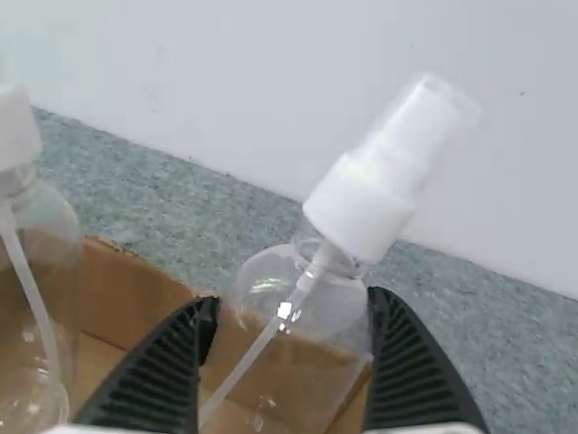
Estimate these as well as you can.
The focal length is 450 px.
The spot at pixel <303, 170> is farther from the camera than the spot at pixel <218, 313> by 190 millimeters.
Measured from the camera, the spot at pixel <269, 122> is 301 millimeters away.
Straight-line distance, the spot at pixel <269, 122> to the spot at pixel <284, 32>: 58 millimeters.
The camera is separated from the spot at pixel <264, 110> by 297 millimeters.
